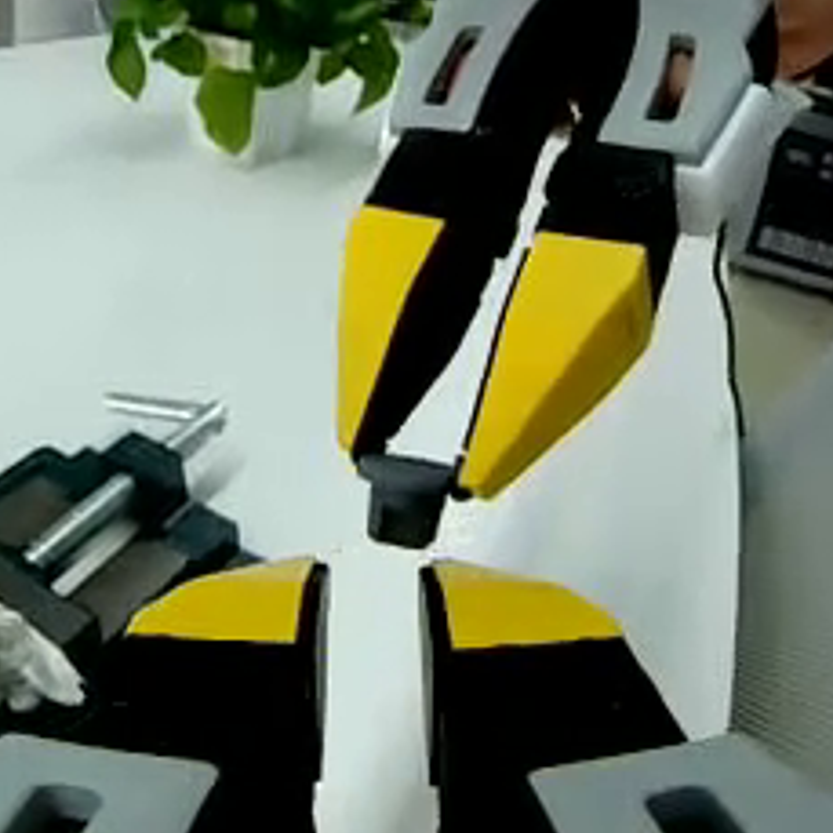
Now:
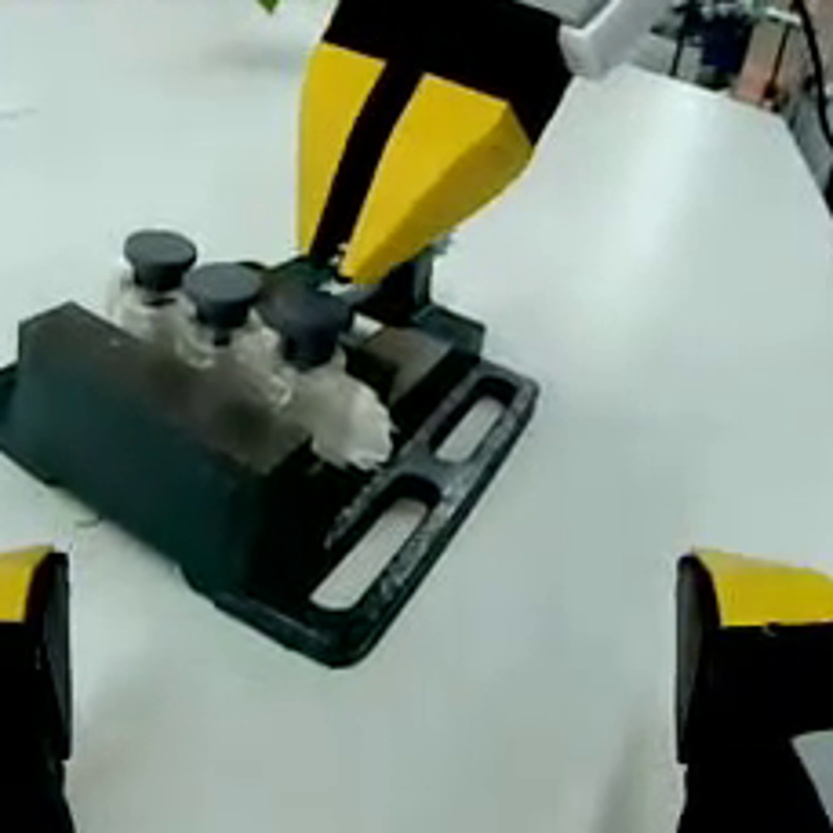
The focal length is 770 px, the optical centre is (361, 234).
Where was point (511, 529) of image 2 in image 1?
hidden
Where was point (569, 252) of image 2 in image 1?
hidden
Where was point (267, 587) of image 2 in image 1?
hidden
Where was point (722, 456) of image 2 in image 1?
hidden
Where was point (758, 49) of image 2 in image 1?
hidden
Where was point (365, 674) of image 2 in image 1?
out of view
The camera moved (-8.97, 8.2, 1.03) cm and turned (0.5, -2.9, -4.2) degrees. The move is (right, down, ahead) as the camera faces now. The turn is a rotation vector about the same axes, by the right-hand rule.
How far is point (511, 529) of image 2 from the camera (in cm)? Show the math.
Match in image 1: hidden, so can't triangulate
Depth ≈ 21.1 cm
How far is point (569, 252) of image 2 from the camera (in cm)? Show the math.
Match in image 1: hidden, so can't triangulate
Depth ≈ 44.8 cm
